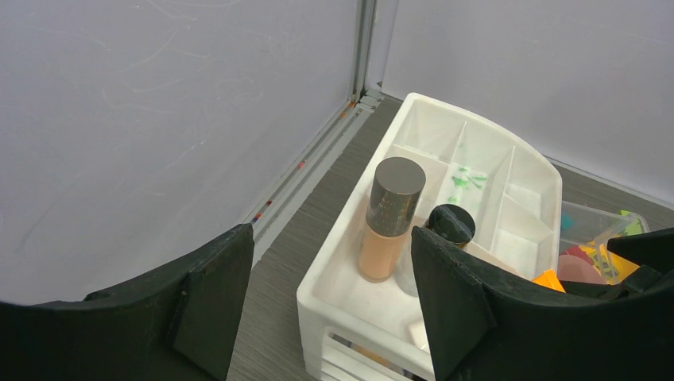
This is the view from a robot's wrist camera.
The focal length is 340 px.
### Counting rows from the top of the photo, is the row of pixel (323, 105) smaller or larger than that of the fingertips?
smaller

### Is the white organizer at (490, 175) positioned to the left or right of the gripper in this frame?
right

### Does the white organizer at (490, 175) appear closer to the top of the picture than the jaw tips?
yes

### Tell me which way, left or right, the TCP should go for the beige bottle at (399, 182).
right

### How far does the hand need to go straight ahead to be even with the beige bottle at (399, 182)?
4.9 cm

